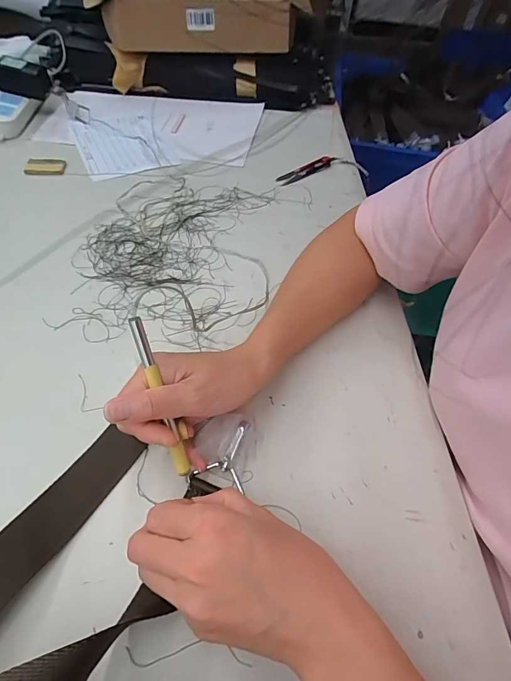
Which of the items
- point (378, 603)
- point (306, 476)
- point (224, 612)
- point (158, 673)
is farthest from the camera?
point (306, 476)

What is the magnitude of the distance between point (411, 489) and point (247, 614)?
16.8cm

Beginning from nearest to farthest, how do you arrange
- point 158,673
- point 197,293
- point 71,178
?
point 158,673, point 197,293, point 71,178

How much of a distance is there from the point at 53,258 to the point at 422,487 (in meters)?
0.471

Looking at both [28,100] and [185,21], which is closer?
[28,100]

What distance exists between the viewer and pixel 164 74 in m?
0.791

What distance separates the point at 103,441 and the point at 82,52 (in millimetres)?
858

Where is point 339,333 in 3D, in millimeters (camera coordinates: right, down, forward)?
(89, -7, 413)

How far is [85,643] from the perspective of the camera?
20.1cm

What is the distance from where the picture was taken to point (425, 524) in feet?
0.976

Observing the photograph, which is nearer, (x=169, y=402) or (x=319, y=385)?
(x=169, y=402)

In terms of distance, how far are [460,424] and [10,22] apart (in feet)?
4.400

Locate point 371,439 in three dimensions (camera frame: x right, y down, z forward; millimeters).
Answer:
(100, 86, 339)

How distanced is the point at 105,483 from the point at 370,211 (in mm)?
349

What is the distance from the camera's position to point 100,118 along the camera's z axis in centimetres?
70.1

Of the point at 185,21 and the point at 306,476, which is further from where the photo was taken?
the point at 185,21

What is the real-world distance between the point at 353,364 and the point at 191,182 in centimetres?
38.0

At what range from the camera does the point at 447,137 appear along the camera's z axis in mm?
1361

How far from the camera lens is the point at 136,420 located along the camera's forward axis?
269mm

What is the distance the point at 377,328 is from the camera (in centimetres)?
41.8

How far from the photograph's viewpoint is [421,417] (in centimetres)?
35.1

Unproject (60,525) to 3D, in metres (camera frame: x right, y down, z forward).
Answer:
(-0.140, 0.133, 0.282)

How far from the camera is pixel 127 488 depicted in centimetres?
30.7
